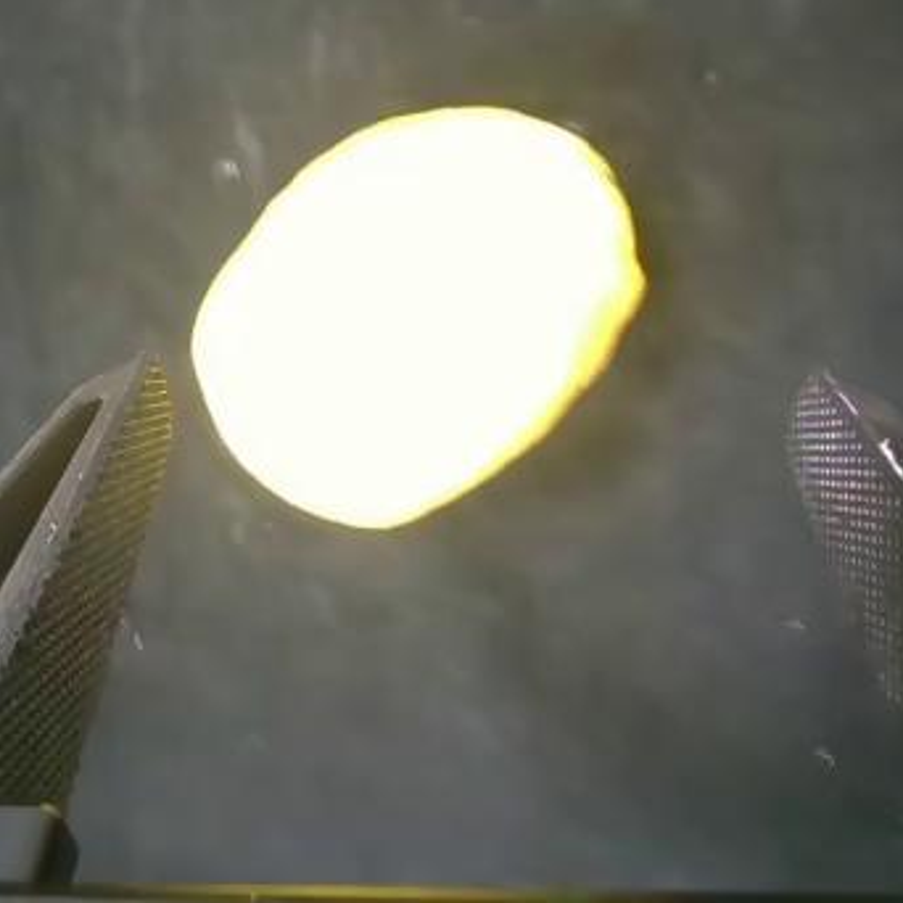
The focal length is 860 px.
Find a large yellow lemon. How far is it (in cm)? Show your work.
Position in the image: (423, 297)
Opposite edges: (292, 182), (542, 433)
Size in pixels = √((542 - 292)² + (433 - 182)²) = 354 px
Physical size ≈ 5.7 cm
Depth = focal length × physical size / size in pixels = 860 × 5.7 / 354 = 13.8 cm
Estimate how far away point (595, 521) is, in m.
0.185
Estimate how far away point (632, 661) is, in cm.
19.3
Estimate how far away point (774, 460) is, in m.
0.173
